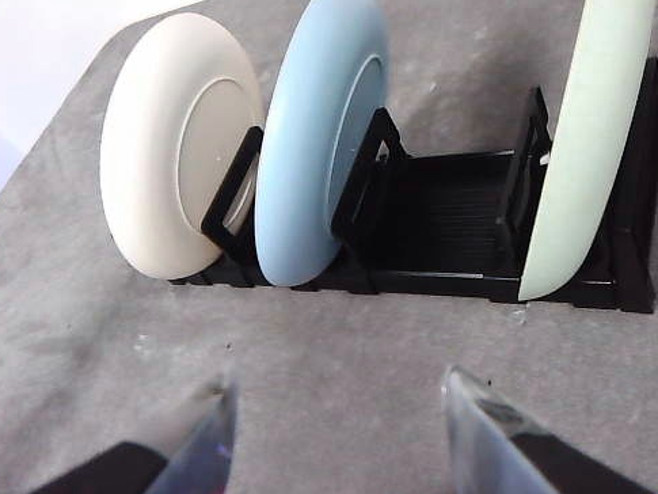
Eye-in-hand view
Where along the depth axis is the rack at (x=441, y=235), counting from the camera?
I'd estimate 43.4 centimeters.
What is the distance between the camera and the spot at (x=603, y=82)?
Somewhere near 22.4 centimeters.
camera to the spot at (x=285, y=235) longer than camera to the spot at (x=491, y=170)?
No.
